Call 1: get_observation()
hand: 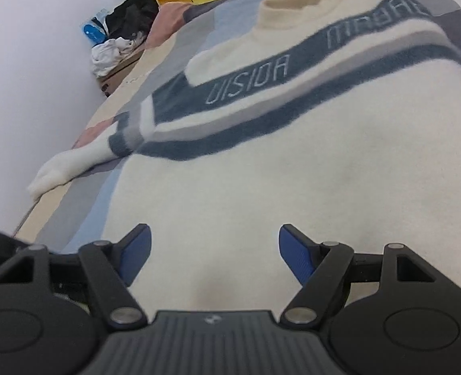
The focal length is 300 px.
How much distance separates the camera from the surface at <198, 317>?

roughly 59 millimetres

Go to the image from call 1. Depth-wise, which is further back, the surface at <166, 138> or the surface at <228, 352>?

the surface at <166, 138>

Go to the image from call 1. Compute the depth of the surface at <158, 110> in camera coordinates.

roughly 477 millimetres

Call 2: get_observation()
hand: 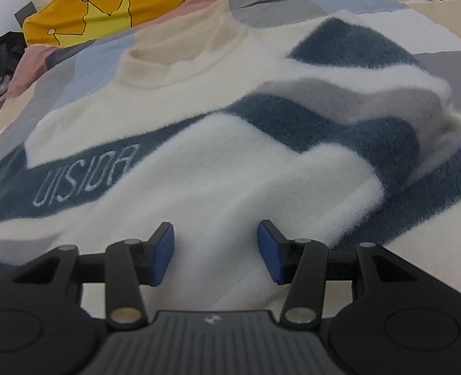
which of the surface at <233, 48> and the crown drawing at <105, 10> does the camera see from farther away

the crown drawing at <105, 10>

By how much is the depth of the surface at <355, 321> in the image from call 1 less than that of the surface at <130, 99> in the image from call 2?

296 millimetres

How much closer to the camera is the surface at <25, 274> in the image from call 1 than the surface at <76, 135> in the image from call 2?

258 millimetres

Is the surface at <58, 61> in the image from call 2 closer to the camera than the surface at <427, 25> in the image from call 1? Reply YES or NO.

NO

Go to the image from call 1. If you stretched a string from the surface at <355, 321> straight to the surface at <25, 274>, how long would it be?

roughly 92 millimetres

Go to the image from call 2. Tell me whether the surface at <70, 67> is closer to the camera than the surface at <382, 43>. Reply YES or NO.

NO

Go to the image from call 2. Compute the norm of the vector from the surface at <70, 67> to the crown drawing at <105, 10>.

roughly 263 millimetres

